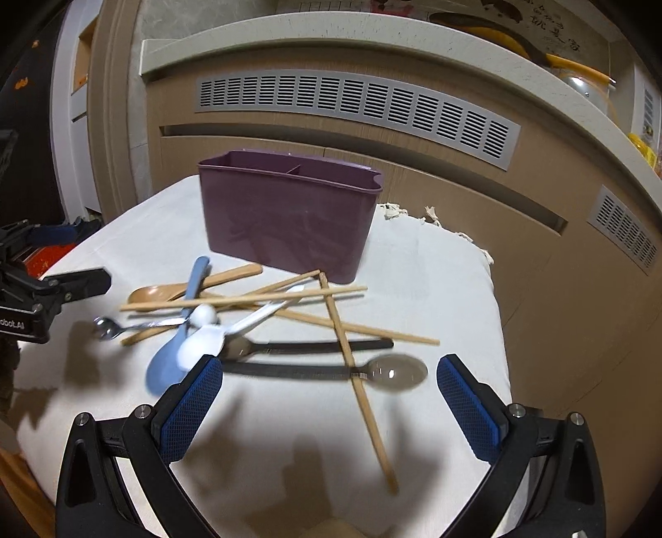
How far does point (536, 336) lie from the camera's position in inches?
16.63

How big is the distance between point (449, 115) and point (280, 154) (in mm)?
248

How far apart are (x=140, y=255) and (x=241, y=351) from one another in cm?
20.3

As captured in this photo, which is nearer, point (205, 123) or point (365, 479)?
point (365, 479)

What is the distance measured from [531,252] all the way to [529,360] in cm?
30.9

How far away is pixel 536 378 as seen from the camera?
48.2cm

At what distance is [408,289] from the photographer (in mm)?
273

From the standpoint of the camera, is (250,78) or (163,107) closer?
(250,78)

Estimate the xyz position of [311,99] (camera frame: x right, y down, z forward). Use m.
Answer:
(-0.028, -0.288, 0.331)

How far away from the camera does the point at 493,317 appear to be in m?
0.257

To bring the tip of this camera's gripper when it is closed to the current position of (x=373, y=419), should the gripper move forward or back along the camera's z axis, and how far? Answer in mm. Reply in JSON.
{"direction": "forward", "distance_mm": 27}

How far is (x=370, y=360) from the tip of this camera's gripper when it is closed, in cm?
6.9

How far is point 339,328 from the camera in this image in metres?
0.210

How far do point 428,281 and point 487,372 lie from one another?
0.130 meters

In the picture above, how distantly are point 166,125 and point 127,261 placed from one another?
420mm

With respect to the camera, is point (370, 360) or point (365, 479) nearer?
point (365, 479)

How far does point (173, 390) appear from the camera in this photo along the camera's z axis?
3.00 inches

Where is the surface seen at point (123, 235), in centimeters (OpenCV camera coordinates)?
(-30.3, -6.7, 28.0)

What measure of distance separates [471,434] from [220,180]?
26.5 centimetres

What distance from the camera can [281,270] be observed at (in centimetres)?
27.0

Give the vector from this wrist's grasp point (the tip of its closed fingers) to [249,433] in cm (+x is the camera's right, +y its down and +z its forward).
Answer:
(-5.4, 6.4, 1.1)

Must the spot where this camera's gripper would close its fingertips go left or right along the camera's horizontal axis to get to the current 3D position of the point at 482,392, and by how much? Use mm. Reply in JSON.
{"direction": "right", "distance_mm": 54}

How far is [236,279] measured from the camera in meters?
0.249

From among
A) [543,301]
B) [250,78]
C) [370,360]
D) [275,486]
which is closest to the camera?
[275,486]

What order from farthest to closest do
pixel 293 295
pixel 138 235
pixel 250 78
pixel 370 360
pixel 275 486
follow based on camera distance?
pixel 250 78
pixel 138 235
pixel 293 295
pixel 370 360
pixel 275 486

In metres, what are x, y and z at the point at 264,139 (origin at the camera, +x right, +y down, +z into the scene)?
(-0.119, -0.259, 0.404)

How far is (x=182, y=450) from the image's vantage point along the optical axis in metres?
0.063
